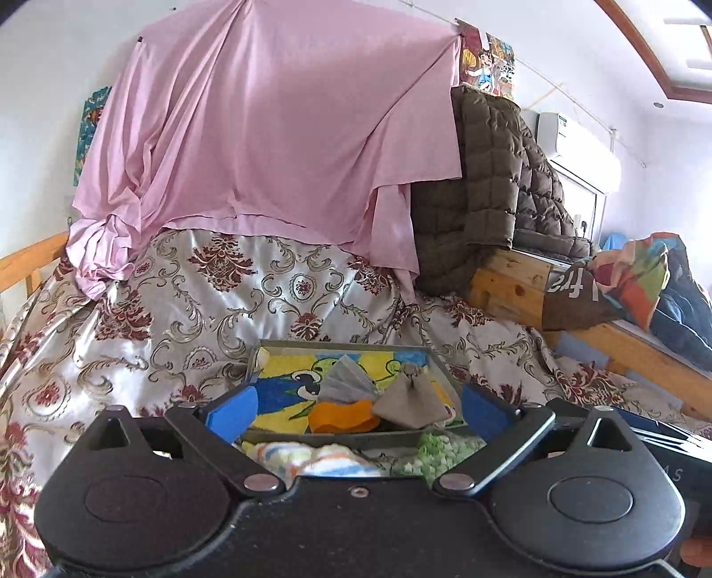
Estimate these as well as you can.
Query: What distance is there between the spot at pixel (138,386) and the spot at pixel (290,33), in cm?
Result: ~122.4 centimeters
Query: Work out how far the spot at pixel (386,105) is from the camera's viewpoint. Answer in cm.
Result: ~106.1 centimeters
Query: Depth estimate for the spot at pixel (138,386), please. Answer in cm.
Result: ~40.2 centimeters
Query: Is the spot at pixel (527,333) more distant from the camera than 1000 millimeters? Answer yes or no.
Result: No
